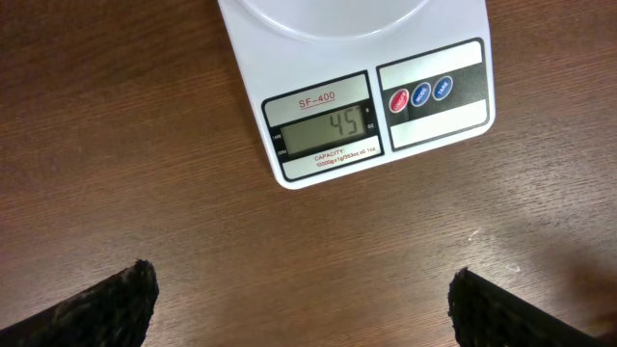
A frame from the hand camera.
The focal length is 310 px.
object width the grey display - 1.7 cm
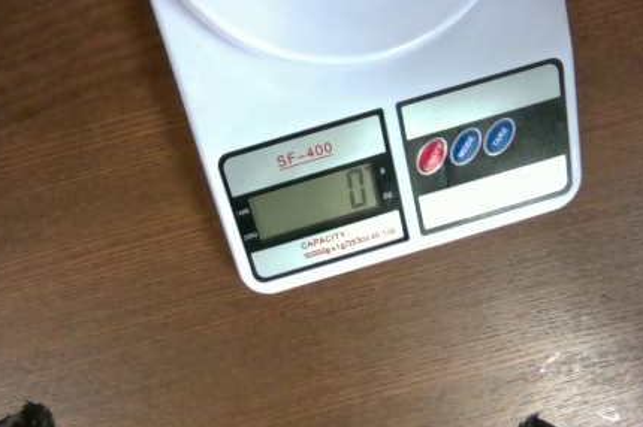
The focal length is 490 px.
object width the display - 1.7 cm
